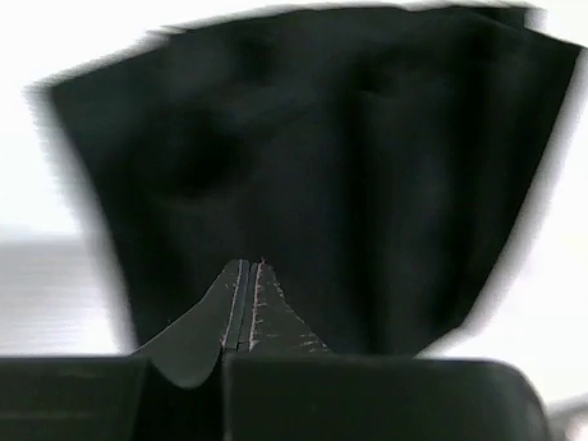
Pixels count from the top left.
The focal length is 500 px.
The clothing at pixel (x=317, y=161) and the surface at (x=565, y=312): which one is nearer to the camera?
the clothing at pixel (x=317, y=161)
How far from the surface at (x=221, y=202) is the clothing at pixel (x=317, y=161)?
5.5 centimeters
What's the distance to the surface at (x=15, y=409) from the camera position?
3.1 centimeters
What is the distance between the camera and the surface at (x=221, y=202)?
22.5 centimeters
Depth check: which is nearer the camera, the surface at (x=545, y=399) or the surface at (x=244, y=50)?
the surface at (x=244, y=50)
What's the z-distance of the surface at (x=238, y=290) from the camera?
11.6 centimeters
